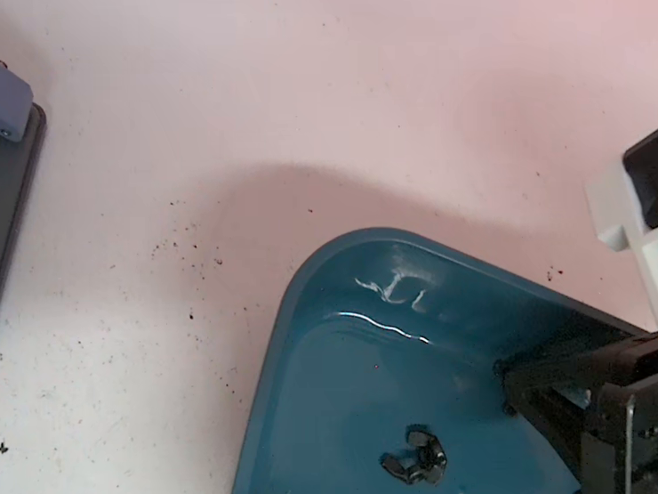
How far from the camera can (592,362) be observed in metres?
0.257

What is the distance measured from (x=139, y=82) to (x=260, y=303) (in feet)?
0.388

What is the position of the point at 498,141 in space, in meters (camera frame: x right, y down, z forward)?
(0.105, -0.058, 0.377)

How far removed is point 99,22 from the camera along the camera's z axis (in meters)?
0.316

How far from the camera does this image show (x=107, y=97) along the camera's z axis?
11.91 inches

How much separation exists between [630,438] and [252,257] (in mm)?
182

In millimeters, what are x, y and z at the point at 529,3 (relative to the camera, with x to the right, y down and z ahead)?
(139, -152, 432)

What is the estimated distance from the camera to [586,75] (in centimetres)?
42.7

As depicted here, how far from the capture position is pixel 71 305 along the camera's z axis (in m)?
0.261

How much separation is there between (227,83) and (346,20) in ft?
0.285

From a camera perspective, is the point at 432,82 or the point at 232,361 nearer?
the point at 232,361

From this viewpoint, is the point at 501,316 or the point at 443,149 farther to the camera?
the point at 443,149

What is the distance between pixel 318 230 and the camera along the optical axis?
12.35 inches

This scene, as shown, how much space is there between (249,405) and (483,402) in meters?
0.124

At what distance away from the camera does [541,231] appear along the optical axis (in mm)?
362

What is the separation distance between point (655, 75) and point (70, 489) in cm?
45.9

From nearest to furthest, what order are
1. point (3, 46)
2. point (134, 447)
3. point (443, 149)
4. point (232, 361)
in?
point (134, 447) < point (232, 361) < point (3, 46) < point (443, 149)

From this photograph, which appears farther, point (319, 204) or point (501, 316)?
point (319, 204)

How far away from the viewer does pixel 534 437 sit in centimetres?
30.8

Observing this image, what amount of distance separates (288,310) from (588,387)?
0.459 ft

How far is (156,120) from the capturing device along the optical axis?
30.7 centimetres

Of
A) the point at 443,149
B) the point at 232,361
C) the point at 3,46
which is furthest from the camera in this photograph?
the point at 443,149

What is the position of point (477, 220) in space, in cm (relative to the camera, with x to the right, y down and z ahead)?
(8.7, -1.2, 34.9)
